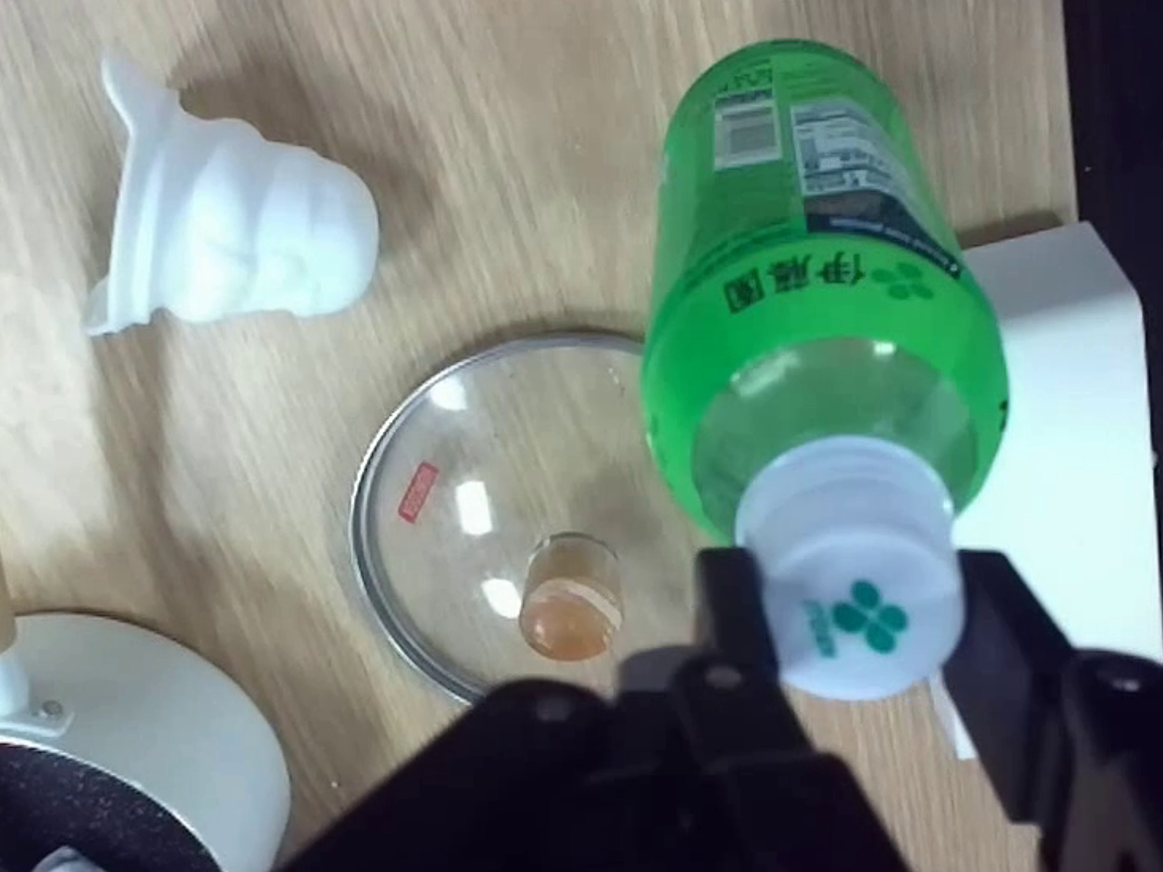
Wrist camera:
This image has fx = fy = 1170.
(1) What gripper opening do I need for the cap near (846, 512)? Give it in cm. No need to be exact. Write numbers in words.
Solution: three centimetres
